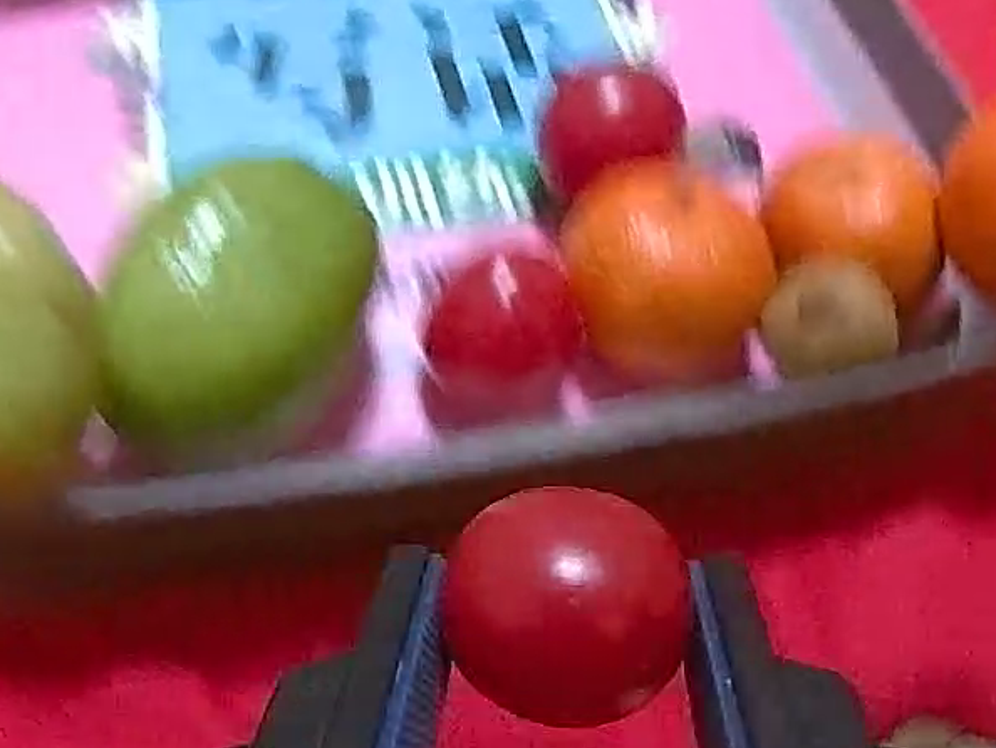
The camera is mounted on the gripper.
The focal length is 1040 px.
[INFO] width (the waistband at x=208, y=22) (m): no waistband in view
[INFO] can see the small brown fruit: yes
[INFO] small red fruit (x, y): x=565, y=604
